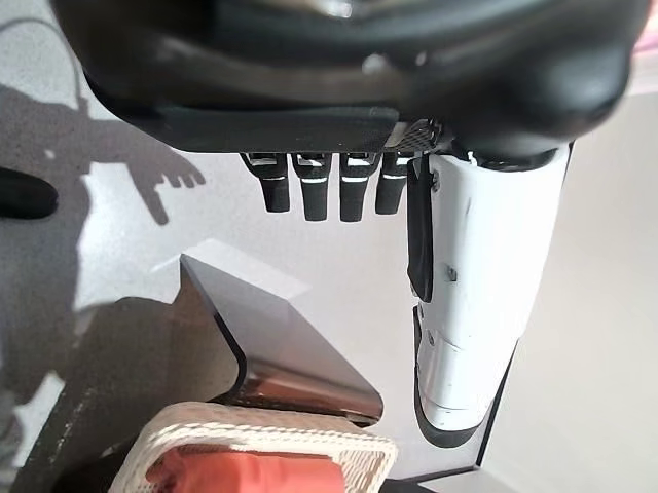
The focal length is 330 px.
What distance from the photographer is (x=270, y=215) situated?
2.409 feet

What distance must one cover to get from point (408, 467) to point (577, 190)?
4.432 feet

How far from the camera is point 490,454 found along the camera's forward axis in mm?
1371

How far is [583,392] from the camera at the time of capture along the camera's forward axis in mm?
1175

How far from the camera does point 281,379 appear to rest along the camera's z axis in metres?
0.38

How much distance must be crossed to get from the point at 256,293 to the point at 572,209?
1.46 m

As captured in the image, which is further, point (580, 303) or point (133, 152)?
point (580, 303)

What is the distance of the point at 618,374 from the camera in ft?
3.60

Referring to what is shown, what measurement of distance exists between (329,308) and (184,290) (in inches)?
14.54

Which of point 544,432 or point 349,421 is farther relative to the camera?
point 544,432

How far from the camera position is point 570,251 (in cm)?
140.1

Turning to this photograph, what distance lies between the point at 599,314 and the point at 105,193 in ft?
5.03

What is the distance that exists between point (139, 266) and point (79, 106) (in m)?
0.27

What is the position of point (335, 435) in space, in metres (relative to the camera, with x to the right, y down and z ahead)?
(-0.002, 0.199, 0.342)

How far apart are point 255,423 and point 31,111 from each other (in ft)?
1.75

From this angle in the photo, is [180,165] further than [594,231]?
No

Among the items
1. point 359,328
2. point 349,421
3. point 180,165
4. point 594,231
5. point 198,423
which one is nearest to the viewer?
point 198,423

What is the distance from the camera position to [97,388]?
58.1 centimetres

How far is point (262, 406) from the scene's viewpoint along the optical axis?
36.0cm

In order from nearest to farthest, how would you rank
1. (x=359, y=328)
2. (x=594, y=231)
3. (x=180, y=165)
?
(x=180, y=165)
(x=359, y=328)
(x=594, y=231)

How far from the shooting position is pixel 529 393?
1.33 meters

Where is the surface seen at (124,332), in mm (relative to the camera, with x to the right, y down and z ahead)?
(-378, 160, 593)

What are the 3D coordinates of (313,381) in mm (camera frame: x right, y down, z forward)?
(-31, 174, 415)
